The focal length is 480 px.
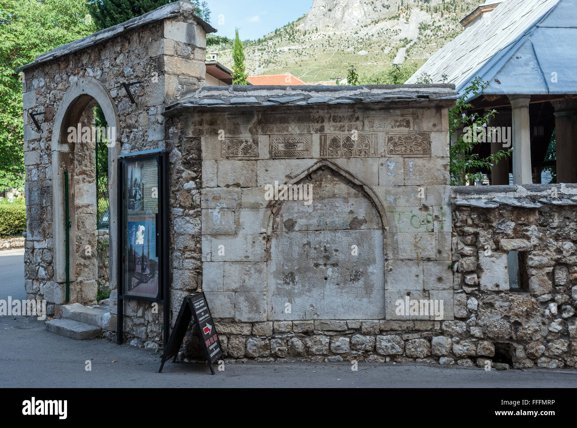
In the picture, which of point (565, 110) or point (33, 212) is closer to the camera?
point (33, 212)

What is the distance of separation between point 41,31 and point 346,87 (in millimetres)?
18922

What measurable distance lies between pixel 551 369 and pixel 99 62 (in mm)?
6995

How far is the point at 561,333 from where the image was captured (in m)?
5.38

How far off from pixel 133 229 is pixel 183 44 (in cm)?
247

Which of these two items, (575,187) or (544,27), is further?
(544,27)

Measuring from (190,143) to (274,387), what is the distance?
287 cm

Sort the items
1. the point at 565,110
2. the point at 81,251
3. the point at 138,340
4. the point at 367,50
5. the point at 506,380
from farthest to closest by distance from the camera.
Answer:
1. the point at 367,50
2. the point at 565,110
3. the point at 81,251
4. the point at 138,340
5. the point at 506,380

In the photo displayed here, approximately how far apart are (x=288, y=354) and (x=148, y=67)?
395 cm

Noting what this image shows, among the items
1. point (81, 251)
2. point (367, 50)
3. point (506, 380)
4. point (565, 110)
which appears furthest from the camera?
point (367, 50)

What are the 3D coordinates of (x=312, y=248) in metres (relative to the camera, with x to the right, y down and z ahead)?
(0.28, 0.40, 5.59)

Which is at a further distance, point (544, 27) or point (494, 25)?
point (494, 25)

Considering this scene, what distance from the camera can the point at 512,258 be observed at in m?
6.67

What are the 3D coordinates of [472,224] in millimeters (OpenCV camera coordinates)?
(2077, 116, 5449)

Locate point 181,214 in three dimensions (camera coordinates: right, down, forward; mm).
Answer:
(-1261, 10, 5688)

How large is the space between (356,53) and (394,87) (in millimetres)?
77237

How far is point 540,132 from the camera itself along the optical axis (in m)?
14.7

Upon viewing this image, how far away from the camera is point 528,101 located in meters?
8.59

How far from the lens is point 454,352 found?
541cm

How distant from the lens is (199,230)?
560 centimetres

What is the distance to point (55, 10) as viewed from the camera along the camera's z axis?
21.7 metres

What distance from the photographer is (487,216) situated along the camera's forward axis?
5.45 metres

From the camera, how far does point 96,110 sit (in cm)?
1391
